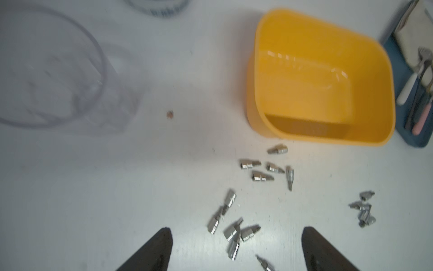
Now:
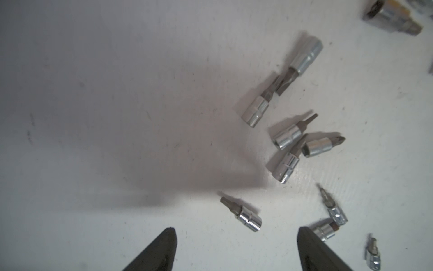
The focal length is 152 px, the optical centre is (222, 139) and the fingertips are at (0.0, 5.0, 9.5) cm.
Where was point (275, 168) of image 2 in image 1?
[228, 251]
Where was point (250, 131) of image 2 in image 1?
[212, 236]
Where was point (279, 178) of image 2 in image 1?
[231, 257]
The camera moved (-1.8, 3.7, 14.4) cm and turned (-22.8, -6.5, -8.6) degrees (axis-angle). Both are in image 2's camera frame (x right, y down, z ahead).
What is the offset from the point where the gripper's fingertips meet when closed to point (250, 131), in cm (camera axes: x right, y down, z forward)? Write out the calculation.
Match in image 1: (212, 236)
Lens distortion: small, but non-square pixels can throw off triangulation
Depth ≈ 10.7 cm
Right of the camera = (x − centre x) × depth / focal length = (250 − 222) × 10.7 / 152 = 2.0 cm
Down from the camera = (y − centre y) × depth / focal length = (131 − 139) × 10.7 / 152 = -0.6 cm
Offset = (right, down, depth) − fingertips = (2.0, -0.6, 10.7) − (0.0, 5.0, 9.5) = (2.0, -5.6, 1.2) cm
Between the fingers? no
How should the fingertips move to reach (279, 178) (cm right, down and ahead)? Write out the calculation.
Match in image 1: (231, 257)
Lens distortion: small, but non-square pixels can throw off triangulation
Depth ≈ 11.4 cm
Right of the camera ≈ 4.2 cm
Down from the camera ≈ 2.7 cm
Offset = (right, down, depth) − fingertips = (4.2, 2.7, 11.4) − (0.0, 5.0, 9.5) = (4.2, -2.3, 1.9) cm
Between the fingers? no
